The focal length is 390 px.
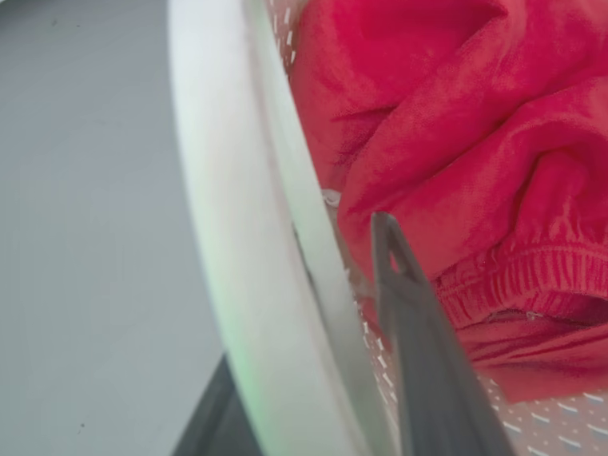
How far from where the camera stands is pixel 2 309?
12.64 inches

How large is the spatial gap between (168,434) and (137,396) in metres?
0.037

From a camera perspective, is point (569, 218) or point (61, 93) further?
point (61, 93)

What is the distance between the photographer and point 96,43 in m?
0.336

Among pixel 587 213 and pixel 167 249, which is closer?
pixel 587 213

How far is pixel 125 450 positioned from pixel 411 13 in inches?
13.23

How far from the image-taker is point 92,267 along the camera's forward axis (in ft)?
1.054

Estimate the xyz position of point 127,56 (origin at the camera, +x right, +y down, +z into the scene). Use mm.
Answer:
(-146, -143, 334)

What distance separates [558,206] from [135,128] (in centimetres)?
30.8

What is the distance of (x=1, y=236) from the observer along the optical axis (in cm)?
32.6

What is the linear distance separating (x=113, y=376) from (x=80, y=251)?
9.7 cm

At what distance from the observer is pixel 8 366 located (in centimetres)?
31.7

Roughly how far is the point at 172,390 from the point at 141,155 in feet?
0.596

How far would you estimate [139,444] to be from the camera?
0.303 meters

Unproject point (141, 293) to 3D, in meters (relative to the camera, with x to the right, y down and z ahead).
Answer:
(-0.122, 0.049, 0.318)

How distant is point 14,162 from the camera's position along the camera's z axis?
0.330 meters

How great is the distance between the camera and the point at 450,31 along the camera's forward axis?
15.2 centimetres

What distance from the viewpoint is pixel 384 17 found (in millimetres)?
154

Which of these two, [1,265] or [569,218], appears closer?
[569,218]

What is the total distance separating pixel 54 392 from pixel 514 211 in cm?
33.7

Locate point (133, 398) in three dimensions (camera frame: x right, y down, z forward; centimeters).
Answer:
(-12.3, 12.5, 31.2)
